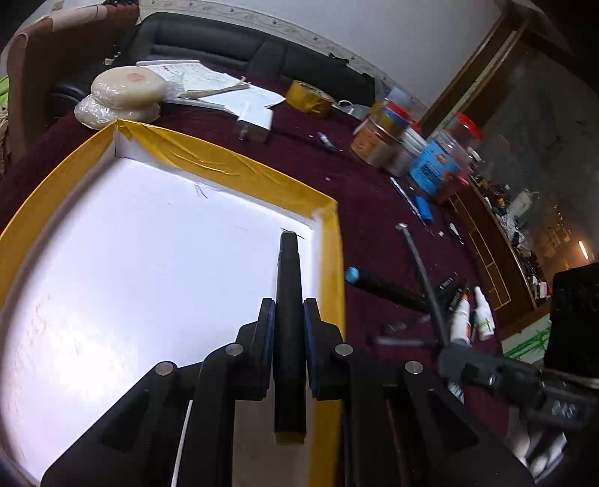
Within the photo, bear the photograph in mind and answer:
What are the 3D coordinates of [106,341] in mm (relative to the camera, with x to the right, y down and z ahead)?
(-109, 56, 97)

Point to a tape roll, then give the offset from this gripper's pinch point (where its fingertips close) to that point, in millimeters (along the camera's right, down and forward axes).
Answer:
(309,97), offset (44, -354, 289)

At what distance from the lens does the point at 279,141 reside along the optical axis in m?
0.31

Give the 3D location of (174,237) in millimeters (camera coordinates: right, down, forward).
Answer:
(-85, -7, 158)

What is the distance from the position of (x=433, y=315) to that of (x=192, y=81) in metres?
0.46

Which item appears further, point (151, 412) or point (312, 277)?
point (312, 277)

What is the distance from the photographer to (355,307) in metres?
0.20

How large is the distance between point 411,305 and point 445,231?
31.2cm

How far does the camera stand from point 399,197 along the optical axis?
0.40 metres

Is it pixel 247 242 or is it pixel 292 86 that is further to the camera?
pixel 292 86

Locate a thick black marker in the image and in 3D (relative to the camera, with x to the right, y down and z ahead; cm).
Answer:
[288,269], at (0.0, 1.4, 13.7)

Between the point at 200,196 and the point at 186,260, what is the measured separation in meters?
0.07

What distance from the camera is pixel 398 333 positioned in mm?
209

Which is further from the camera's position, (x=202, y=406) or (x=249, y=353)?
(x=249, y=353)

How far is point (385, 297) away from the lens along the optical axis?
0.745 ft

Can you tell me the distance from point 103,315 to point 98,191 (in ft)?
0.35

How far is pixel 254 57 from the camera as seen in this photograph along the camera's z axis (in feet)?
3.16

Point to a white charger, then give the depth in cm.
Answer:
(254,123), 26.8 cm

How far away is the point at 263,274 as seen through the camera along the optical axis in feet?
0.57

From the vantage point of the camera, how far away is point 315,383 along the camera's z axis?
6.9cm
